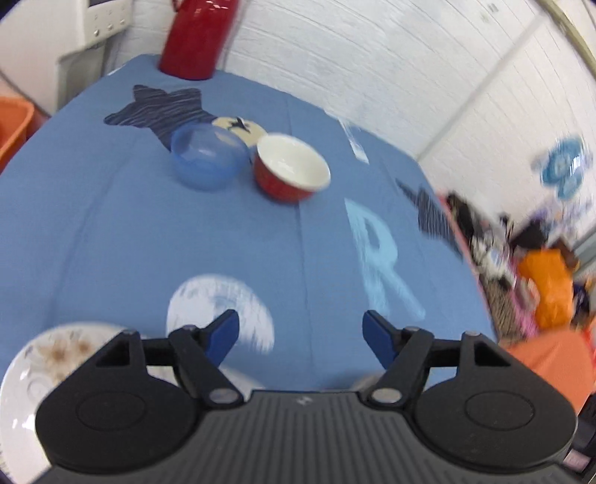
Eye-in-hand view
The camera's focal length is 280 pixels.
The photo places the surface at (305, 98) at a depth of 66.3 cm.
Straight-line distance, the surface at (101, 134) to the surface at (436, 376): 56.5 cm.
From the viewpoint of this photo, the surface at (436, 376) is 31.8 cm away.
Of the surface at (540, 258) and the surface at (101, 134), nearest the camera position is the surface at (101, 134).
